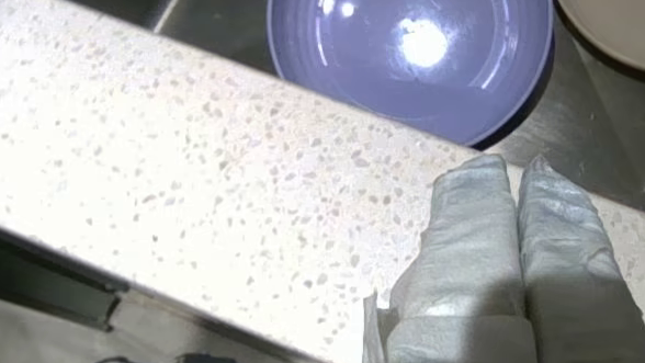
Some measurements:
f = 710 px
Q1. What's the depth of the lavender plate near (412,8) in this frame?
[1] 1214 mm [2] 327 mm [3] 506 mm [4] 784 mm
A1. [3]

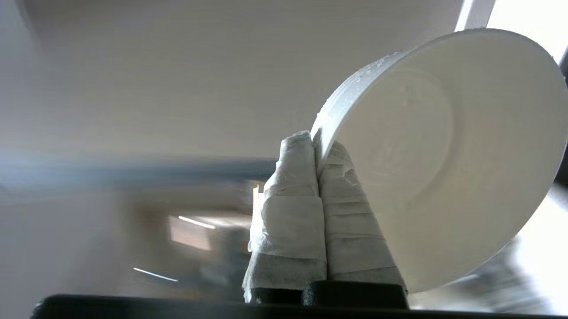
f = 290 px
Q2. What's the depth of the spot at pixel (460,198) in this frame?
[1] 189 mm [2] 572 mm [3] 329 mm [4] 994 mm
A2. [1]

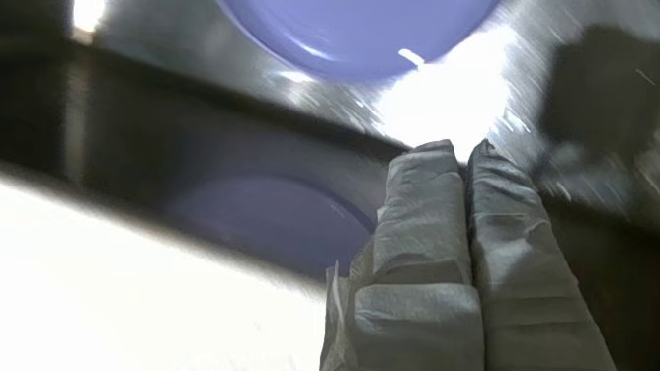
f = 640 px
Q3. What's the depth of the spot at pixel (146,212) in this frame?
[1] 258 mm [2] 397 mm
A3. [1]

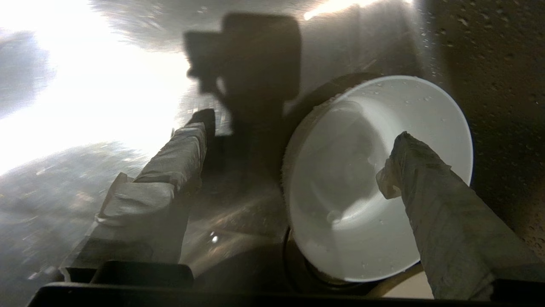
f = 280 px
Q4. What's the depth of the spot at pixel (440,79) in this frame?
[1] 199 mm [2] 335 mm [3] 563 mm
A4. [1]

